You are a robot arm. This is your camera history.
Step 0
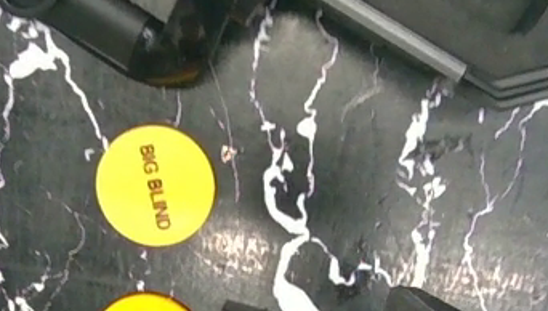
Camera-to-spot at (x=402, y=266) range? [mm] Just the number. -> 277
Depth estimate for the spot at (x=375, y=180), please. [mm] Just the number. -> 274
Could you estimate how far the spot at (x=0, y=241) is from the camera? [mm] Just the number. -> 283
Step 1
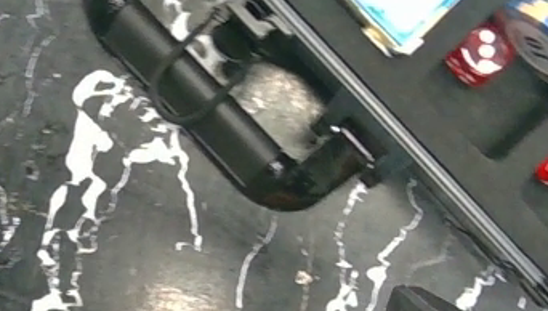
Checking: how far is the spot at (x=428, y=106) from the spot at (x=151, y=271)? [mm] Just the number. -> 140
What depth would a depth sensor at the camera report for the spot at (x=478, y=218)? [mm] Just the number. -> 259
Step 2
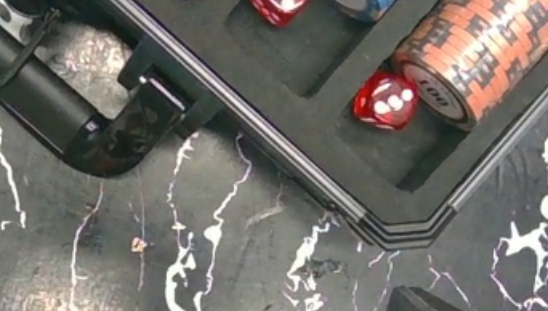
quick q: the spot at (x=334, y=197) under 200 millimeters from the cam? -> no
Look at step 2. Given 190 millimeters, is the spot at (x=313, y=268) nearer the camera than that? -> no
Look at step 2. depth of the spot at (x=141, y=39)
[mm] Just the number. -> 241
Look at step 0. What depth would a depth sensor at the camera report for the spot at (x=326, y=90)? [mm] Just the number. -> 271
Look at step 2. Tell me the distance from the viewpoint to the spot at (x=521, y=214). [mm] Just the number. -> 320
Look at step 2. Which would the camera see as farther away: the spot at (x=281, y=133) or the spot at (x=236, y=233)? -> spot at (x=236, y=233)
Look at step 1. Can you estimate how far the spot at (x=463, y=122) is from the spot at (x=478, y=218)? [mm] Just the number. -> 42
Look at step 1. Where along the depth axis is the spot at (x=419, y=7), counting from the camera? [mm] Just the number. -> 246
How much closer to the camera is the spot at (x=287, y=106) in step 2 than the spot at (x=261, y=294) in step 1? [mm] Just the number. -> 63
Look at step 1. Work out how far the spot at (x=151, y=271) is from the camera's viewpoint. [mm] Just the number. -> 308
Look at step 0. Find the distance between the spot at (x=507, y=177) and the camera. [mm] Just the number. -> 271
